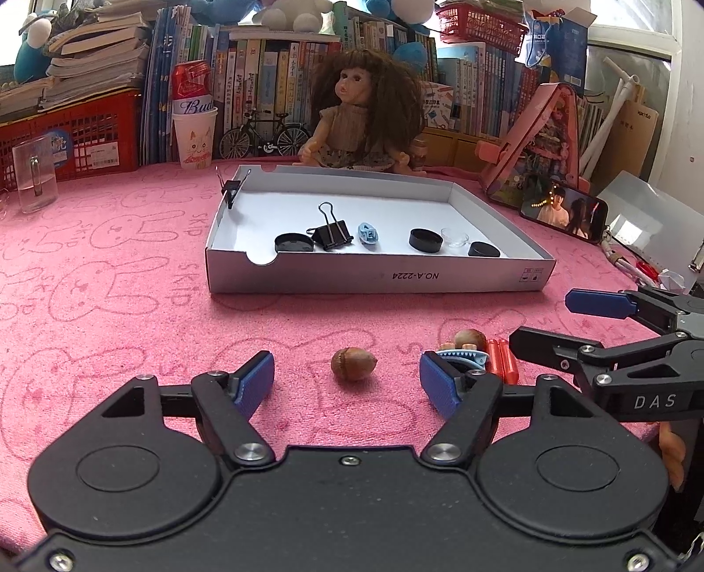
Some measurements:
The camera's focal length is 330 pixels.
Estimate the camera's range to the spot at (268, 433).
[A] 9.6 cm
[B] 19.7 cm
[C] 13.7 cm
[C]

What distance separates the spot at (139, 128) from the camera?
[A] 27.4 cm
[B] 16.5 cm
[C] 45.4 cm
[C]

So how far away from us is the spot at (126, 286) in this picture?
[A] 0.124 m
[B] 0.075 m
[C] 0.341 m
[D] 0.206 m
[D]

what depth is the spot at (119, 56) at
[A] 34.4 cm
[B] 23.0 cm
[A]

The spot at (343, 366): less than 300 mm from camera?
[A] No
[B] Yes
[B]

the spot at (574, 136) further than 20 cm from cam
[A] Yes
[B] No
[A]

